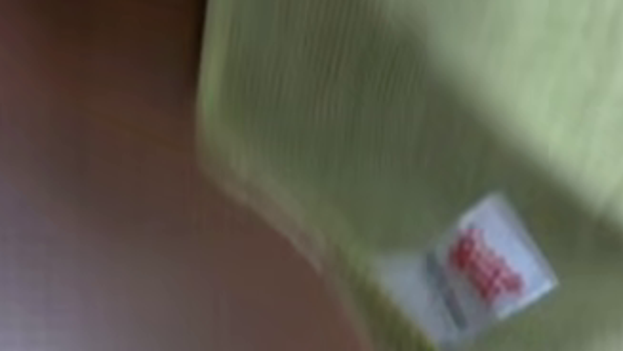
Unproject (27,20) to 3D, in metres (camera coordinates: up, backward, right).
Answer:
(0.031, -0.140, -0.056)

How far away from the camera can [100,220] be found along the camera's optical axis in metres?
0.153

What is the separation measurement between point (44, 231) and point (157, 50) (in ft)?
0.155

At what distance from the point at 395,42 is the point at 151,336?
99 millimetres

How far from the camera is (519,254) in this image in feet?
0.649

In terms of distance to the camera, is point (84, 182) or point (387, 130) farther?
point (387, 130)

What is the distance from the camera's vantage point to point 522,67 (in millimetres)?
188

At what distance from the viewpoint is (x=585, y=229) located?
8.33 inches

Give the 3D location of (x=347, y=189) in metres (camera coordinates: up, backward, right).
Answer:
(-0.004, -0.174, 0.011)

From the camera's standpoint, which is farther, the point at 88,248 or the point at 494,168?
the point at 494,168

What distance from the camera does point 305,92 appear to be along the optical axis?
0.542 ft

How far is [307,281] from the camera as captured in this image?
0.583ft

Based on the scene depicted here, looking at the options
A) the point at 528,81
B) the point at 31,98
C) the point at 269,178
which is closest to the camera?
the point at 31,98

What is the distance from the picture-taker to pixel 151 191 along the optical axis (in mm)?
156

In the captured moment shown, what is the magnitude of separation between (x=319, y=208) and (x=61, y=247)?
62mm

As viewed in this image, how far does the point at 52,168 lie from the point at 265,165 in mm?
47

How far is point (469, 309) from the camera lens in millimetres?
191

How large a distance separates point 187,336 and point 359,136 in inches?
2.73

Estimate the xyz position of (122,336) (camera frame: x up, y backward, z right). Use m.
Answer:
(-0.040, -0.161, -0.045)

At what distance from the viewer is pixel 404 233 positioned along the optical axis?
18.1 cm

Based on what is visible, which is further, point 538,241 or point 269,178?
point 538,241

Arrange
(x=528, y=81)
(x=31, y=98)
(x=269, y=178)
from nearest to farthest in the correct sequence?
(x=31, y=98), (x=269, y=178), (x=528, y=81)

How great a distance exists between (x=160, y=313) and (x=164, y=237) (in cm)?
2.0
